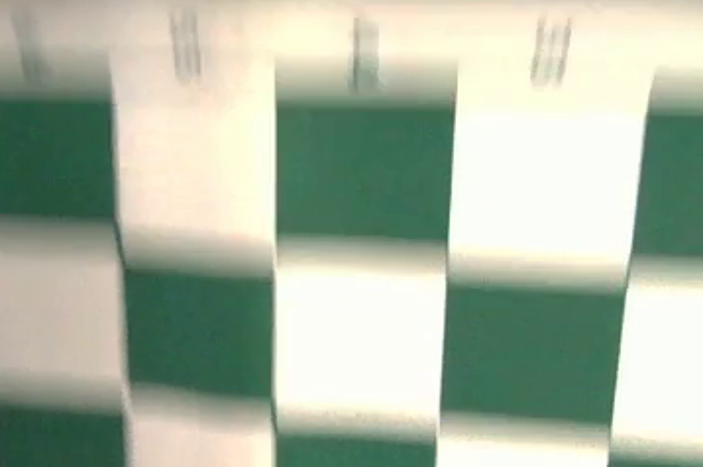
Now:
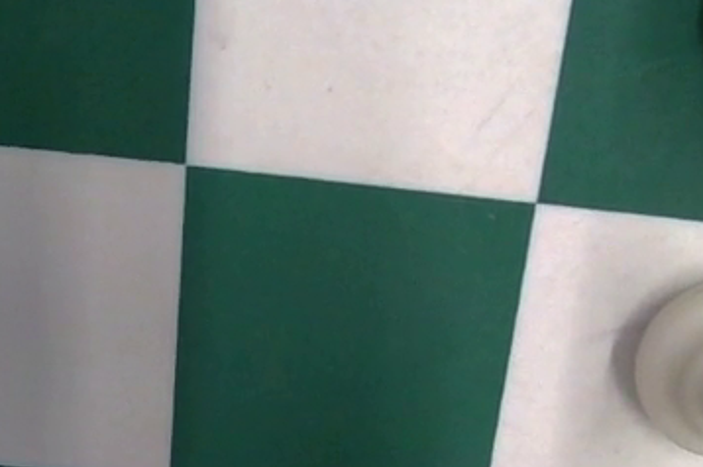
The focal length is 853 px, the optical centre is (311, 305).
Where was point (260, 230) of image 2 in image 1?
out of view
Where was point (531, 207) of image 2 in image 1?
out of view
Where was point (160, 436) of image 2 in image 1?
out of view
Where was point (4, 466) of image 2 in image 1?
out of view
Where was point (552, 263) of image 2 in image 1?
out of view
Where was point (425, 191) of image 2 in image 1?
out of view
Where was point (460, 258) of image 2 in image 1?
out of view
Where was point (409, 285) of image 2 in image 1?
out of view
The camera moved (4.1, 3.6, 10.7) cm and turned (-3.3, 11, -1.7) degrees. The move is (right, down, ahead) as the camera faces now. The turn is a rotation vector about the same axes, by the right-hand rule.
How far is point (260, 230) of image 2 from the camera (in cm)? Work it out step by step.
In image 1: out of view, so can't triangulate
Estimated depth ≈ 9.1 cm
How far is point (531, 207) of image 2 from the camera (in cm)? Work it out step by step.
In image 1: out of view, so can't triangulate
Estimated depth ≈ 9.0 cm
